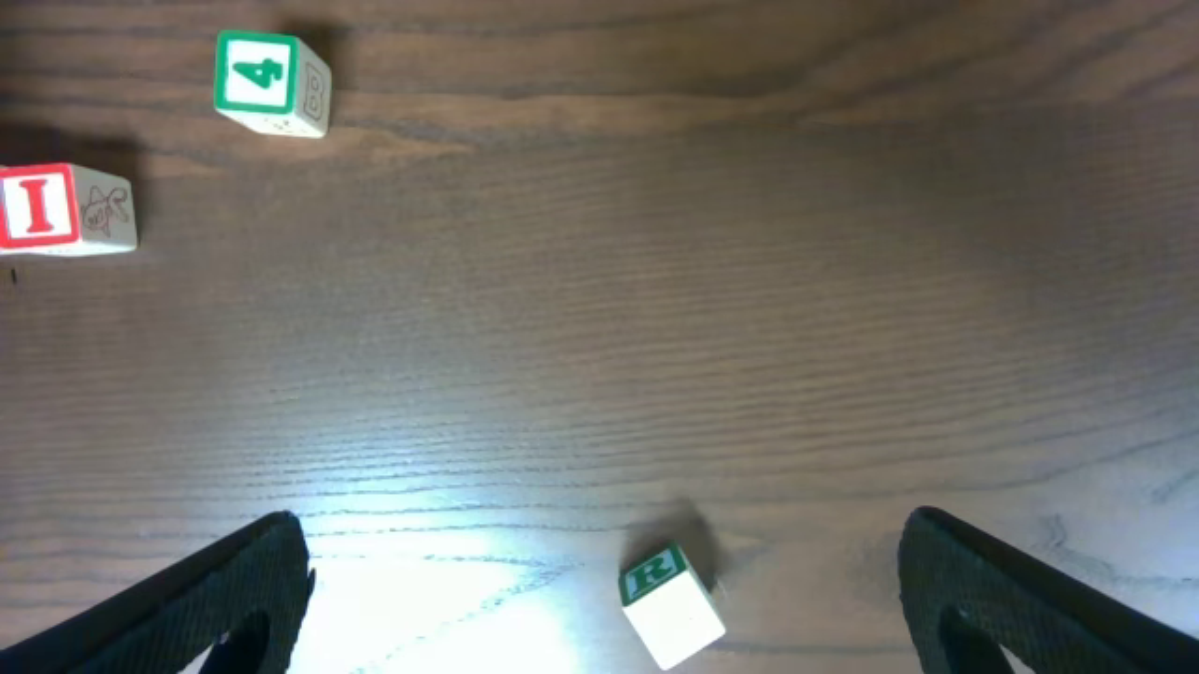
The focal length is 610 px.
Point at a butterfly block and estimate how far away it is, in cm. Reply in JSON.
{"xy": [64, 203], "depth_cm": 22.1}
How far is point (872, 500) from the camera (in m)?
0.266
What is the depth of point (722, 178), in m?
0.258
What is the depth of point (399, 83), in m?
0.252
